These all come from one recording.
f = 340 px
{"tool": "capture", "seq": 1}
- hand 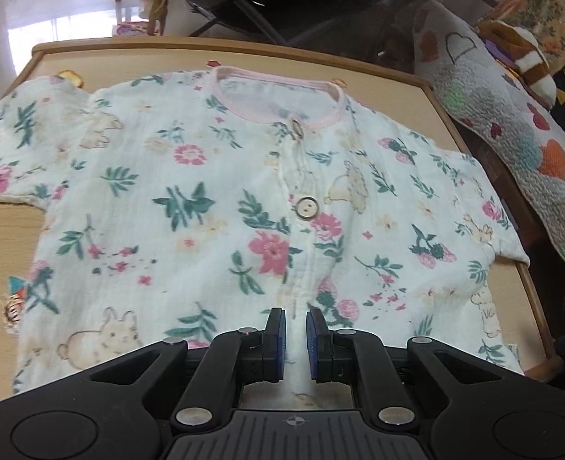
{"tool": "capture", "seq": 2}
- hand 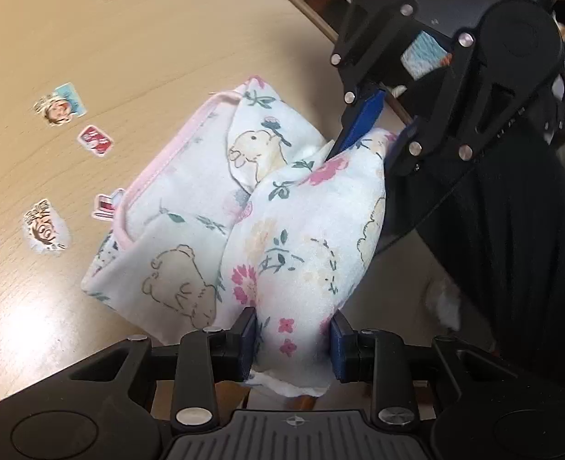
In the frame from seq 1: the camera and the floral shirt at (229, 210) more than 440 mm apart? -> No
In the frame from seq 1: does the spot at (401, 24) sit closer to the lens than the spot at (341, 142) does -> No
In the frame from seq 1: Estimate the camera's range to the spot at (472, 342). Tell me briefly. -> Roughly 197 mm from the viewpoint.
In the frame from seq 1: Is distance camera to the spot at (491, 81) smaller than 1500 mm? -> Yes
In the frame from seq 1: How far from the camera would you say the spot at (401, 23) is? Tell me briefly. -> Somewhere near 1054 mm.
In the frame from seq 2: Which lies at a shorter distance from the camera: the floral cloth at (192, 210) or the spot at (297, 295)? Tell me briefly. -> The spot at (297, 295) is closer to the camera.
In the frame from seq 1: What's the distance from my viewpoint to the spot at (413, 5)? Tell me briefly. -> Roughly 1003 mm.
